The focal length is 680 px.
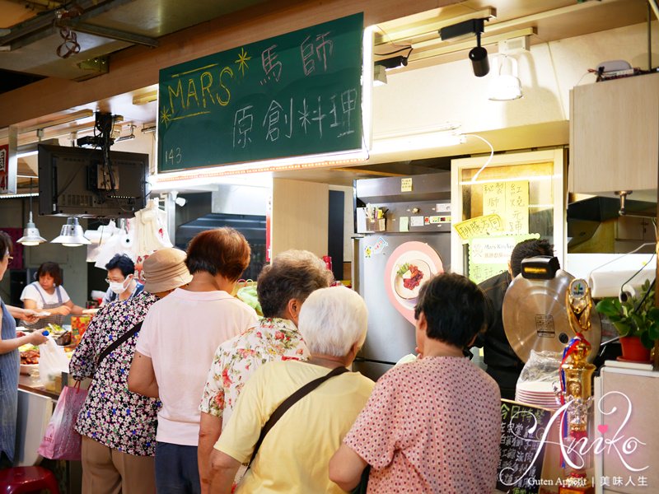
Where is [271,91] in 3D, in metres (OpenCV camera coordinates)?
(-0.26, -0.70, 3.05)

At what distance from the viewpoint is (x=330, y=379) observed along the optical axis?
211 centimetres

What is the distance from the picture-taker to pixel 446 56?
3.72m

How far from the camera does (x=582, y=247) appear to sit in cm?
414

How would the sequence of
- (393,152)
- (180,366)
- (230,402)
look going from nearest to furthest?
1. (230,402)
2. (180,366)
3. (393,152)

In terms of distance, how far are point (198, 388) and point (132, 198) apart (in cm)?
265

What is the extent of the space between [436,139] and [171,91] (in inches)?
65.3

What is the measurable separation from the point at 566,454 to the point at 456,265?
2833 millimetres

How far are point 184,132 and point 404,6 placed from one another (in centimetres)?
141

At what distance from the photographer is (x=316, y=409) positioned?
2074 millimetres

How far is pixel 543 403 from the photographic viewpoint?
248 cm

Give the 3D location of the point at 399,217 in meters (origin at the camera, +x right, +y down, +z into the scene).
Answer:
(0.57, -0.24, 5.57)

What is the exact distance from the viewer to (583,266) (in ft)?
14.8

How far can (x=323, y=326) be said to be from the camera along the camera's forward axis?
211cm

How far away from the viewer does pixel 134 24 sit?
133 inches

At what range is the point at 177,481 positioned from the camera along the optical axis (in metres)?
2.87

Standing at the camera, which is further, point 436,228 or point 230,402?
point 436,228

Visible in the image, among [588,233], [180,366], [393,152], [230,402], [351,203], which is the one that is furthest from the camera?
[351,203]

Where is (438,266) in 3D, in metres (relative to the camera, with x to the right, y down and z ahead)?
(0.84, 0.15, 5.25)

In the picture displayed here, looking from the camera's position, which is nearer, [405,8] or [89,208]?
[405,8]

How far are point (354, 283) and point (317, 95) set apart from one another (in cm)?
328

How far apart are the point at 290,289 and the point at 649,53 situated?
156 centimetres
